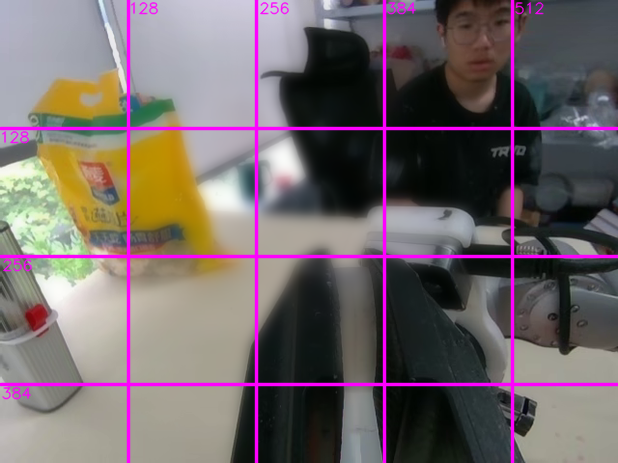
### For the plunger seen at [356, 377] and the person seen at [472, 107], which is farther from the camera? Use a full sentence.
Of the plunger seen at [356, 377] and the person seen at [472, 107], the one sitting further away is the person.

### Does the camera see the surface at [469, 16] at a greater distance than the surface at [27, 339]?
yes

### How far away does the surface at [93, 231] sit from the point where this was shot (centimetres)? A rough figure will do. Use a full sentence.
In camera coordinates, the surface at [93, 231] has a depth of 55cm.

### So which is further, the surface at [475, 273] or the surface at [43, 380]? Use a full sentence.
Measured from the camera, the farther of the surface at [475, 273] and the surface at [43, 380] is the surface at [43, 380].

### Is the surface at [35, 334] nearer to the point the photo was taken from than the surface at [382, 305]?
no

